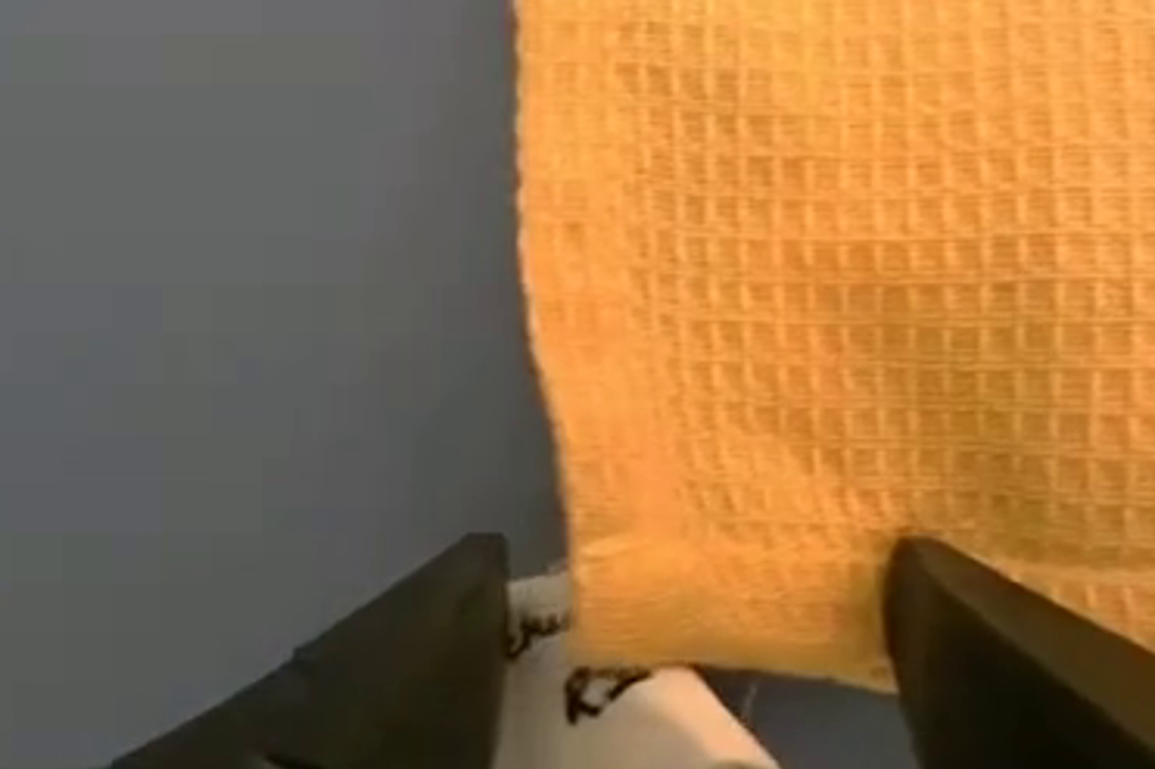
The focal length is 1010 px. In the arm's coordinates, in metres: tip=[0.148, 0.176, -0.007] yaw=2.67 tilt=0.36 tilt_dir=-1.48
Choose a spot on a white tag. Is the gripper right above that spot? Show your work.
White tag: pixel (621, 736)
Going straight down, the gripper lands at: (710, 571)
Offset right in the image: about -0.008 m
Offset up in the image: about -0.015 m
Image right, in the arm's axes = (cos(yaw), sin(yaw)) = (cos(2.67), sin(2.67)) = (-0.891, 0.454)
Image up, in the arm's axes = (-sin(yaw), cos(yaw)) = (-0.454, -0.891)
Move = offset right * image right + offset up * image up = -0.008 * (-0.891, 0.454) + (-0.015) * (-0.454, -0.891) = (0.014, 0.010) m
New position = tip + move = (0.148, 0.176) + (0.014, 0.010) = (0.162, 0.186) m
Length of the move = sqrt(0.014^2 + 0.010^2) = 0.017 m
Lined up (within 0.02 m)? 0.017 < 0.02, so yes
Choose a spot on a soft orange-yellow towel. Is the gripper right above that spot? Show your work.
Soft orange-yellow towel: pixel (1063, 141)
Going straight down, the gripper lands at: (710, 571)
Offset right in the image: about 0.036 m
Offset up in the image: about 0.046 m
Image right, in the arm's axes = (cos(yaw), sin(yaw)) = (cos(2.67), sin(2.67)) = (-0.891, 0.454)
Image up, in the arm's axes = (-sin(yaw), cos(yaw)) = (-0.454, -0.891)
Move = offset right * image right + offset up * image up = 0.036 * (-0.891, 0.454) + 0.046 * (-0.454, -0.891) = (-0.053, -0.025) m
New position = tip + move = (0.148, 0.176) + (-0.053, -0.025) = (0.095, 0.151) m
Length of the move = sqrt((-0.053)^2 + (-0.025)^2) = 0.059 m
Lined up (within 0.02 m)? 0.059 >= 0.02, so no
